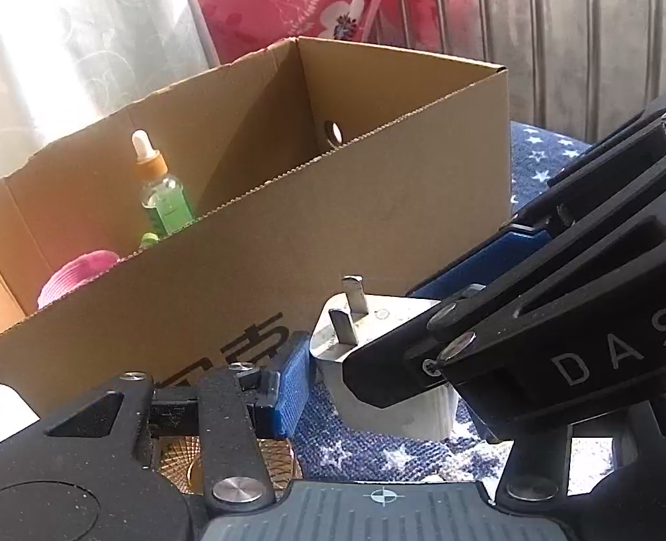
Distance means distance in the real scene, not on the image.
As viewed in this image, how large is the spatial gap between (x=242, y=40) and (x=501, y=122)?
1.252 meters

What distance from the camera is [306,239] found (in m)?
0.198

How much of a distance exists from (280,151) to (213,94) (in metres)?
0.080

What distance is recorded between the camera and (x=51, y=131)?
81.0 centimetres

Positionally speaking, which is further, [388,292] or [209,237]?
[388,292]

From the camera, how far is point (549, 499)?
0.058 metres

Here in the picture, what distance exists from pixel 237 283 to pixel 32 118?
81.4 cm

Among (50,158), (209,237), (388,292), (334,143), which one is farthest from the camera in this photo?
(334,143)

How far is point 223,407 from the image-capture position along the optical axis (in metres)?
0.093

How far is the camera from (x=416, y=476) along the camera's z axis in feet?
0.640

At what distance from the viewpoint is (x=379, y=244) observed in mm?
225

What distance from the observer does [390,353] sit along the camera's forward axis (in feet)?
0.422

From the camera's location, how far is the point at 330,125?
0.396 meters

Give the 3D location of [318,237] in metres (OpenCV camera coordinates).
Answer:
(-0.006, -0.014, 0.202)

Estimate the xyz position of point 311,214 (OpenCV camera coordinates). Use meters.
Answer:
(-0.008, -0.022, 0.193)

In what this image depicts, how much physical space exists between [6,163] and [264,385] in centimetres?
89.3

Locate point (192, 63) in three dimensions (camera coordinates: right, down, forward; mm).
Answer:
(-333, -468, 1041)

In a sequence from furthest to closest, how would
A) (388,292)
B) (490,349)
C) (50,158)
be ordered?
(50,158), (388,292), (490,349)

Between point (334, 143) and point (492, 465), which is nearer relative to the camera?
point (492, 465)

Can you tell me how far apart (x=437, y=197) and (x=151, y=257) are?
0.137 m

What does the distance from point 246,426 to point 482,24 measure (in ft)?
4.004

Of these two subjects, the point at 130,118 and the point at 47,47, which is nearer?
the point at 130,118

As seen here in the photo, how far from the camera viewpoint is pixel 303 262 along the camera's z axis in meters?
0.203
